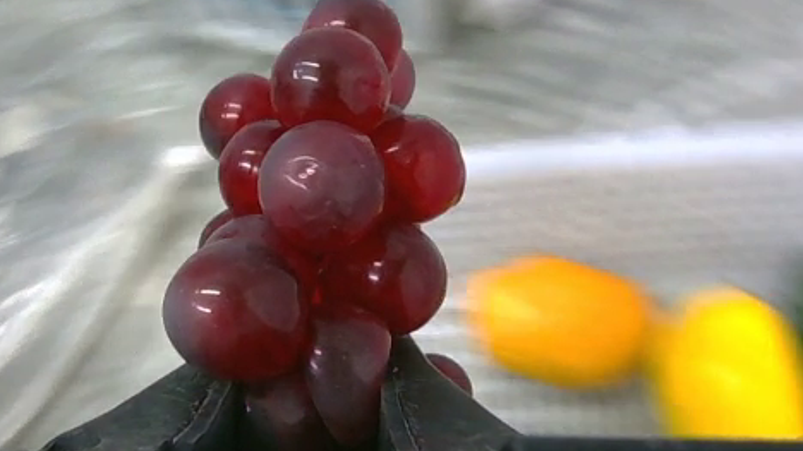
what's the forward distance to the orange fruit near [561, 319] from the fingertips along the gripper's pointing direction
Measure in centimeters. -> 10.0
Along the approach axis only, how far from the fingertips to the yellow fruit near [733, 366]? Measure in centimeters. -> 7.3
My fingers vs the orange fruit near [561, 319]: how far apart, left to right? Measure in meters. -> right by 0.111
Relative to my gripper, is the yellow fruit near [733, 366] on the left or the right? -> right
